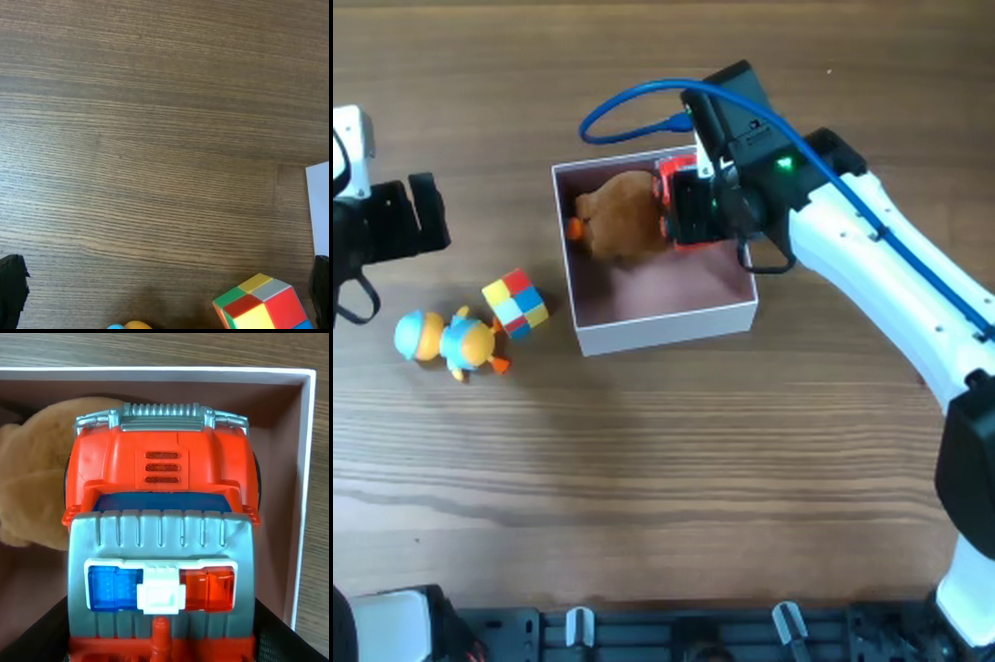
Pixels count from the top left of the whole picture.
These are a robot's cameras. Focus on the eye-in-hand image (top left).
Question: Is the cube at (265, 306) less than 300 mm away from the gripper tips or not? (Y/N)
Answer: Y

